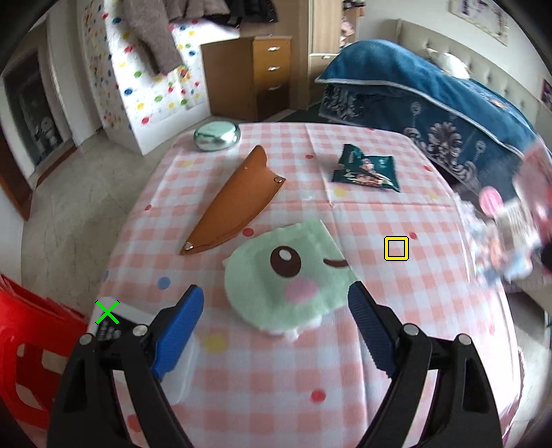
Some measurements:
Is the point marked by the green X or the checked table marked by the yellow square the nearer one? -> the point marked by the green X
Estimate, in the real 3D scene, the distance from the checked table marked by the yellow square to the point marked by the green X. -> approx. 24.6 cm
